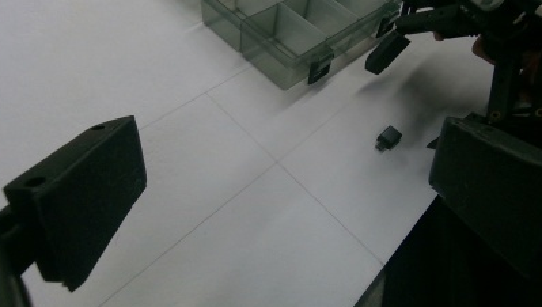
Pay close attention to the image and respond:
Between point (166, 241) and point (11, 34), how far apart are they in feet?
0.818

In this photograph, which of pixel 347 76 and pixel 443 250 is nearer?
pixel 443 250

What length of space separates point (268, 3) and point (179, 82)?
0.389ft

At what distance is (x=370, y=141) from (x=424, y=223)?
79mm

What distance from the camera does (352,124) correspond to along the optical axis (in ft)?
0.883

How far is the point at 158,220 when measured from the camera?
0.200 meters

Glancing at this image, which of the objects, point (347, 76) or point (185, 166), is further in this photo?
point (347, 76)

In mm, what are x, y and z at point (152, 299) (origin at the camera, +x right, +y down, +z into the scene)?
(-71, 88, 175)

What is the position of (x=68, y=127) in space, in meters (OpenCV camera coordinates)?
(-0.158, -0.021, 0.227)

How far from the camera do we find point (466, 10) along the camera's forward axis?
214mm

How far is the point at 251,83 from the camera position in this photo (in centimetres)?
27.8

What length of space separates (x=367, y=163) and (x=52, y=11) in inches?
13.33

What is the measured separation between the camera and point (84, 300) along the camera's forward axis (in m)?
0.170

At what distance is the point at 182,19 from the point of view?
1.023 ft

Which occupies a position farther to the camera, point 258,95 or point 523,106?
point 258,95

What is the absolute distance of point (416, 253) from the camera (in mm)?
219

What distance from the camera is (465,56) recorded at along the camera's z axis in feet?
1.146

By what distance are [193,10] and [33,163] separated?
219mm

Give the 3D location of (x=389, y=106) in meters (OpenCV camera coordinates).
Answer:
(0.115, -0.046, 0.287)

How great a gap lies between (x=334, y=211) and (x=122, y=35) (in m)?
0.259

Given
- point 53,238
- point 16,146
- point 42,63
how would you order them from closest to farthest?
point 53,238 < point 16,146 < point 42,63

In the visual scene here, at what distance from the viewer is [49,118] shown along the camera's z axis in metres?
0.228

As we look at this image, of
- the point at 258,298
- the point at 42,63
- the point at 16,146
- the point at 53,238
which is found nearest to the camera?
the point at 53,238
